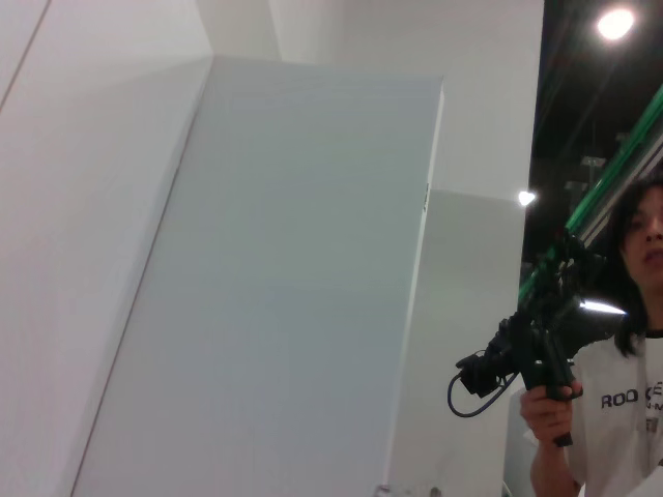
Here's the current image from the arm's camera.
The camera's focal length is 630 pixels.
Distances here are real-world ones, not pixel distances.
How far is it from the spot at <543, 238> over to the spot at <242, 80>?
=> 5.24m
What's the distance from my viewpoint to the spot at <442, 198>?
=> 2.07m
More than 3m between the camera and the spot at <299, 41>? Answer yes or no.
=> no
